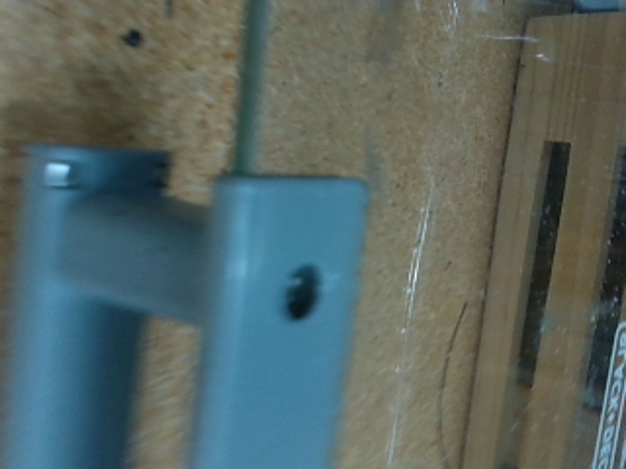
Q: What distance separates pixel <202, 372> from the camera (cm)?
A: 6.3
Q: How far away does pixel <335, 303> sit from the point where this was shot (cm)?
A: 7.4
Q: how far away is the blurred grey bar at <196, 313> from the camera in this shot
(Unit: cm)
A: 6.8
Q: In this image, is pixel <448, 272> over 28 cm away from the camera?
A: no
